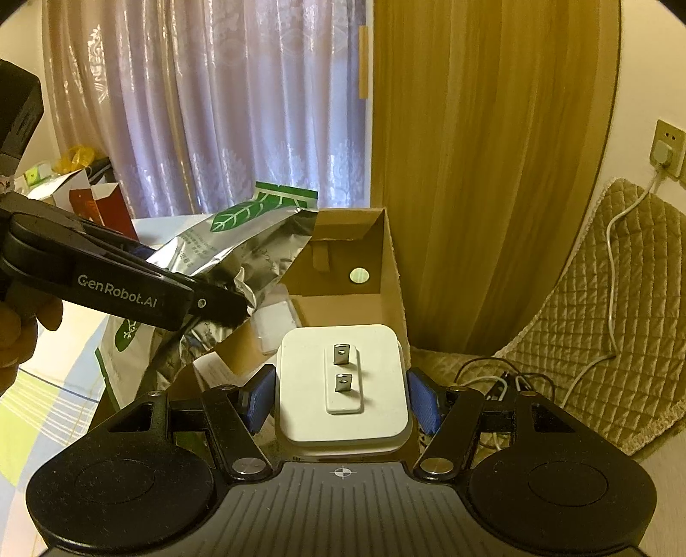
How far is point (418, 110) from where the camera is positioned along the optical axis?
47.5 centimetres

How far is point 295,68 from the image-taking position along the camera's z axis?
3.536ft

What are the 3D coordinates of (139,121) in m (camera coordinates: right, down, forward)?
(-0.980, -0.849, 1.160)

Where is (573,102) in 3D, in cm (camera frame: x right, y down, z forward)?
(44.4, -37.2, 40.6)

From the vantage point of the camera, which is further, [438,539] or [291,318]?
[291,318]

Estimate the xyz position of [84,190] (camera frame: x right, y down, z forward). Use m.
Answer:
(-0.448, -0.186, 0.403)

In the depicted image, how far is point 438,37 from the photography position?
1.244 ft

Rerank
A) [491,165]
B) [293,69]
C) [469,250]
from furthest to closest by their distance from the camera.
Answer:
[293,69], [469,250], [491,165]

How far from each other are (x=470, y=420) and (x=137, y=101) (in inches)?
67.81

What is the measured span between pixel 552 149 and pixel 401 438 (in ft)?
2.091

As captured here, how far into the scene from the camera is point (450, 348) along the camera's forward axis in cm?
88.1

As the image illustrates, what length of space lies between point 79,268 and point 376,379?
0.121 metres

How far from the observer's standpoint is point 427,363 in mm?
732

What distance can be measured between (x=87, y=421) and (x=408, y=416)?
0.389 metres

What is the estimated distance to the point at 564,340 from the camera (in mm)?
540

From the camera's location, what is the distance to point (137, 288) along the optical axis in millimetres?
107

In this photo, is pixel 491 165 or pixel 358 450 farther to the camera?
pixel 491 165

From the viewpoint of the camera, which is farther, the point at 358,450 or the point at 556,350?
the point at 556,350

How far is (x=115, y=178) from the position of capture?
1352mm

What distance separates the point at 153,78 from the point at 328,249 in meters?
1.400

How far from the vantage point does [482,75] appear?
16.32 inches

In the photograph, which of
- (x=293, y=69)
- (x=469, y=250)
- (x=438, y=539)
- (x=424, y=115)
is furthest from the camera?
(x=293, y=69)

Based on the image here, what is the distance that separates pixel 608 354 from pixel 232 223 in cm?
58.8
